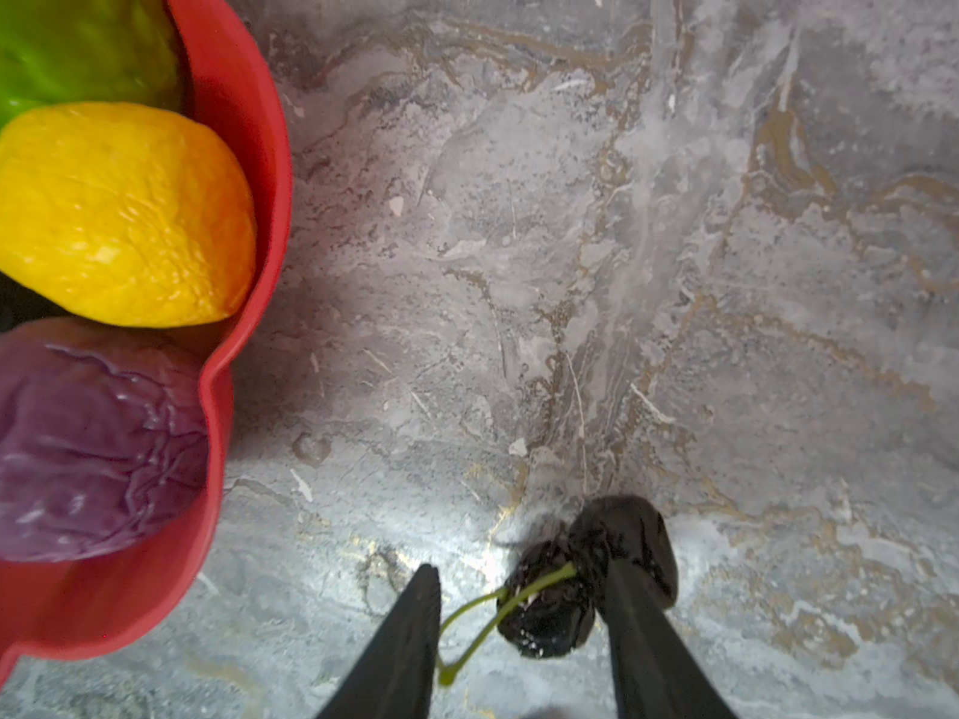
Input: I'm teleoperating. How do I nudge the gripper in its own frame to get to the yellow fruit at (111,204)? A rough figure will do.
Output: Left by 0.08 metres, up by 0.08 metres and forward by 0.03 metres
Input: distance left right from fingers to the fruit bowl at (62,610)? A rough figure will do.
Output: Left by 0.12 metres
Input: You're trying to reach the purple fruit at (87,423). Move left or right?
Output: Left
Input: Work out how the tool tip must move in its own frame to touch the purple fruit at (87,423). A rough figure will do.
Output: Left by 0.10 metres, up by 0.03 metres and forward by 0.02 metres
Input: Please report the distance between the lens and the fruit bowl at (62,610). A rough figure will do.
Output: 0.11 metres
